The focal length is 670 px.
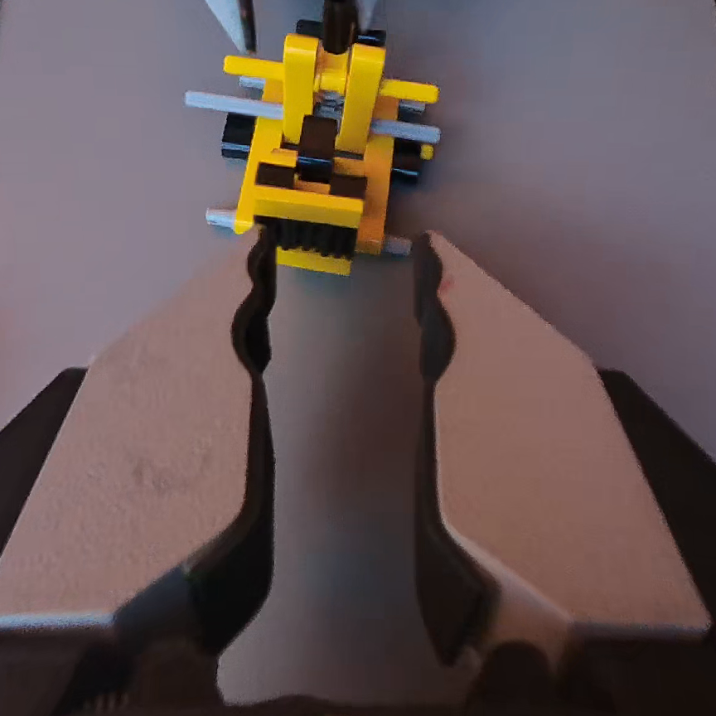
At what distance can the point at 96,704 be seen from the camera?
0.213ft

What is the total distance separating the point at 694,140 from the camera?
20.7 cm

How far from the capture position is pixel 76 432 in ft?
0.28

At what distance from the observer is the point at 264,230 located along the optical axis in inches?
4.98

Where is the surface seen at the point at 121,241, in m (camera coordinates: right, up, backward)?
(-0.065, 0.033, -0.177)

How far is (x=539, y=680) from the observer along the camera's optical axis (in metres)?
0.06

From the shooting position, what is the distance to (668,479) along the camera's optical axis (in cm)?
8.0

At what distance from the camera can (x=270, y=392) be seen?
16.8cm

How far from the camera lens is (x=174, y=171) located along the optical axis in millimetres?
185

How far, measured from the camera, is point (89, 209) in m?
0.18
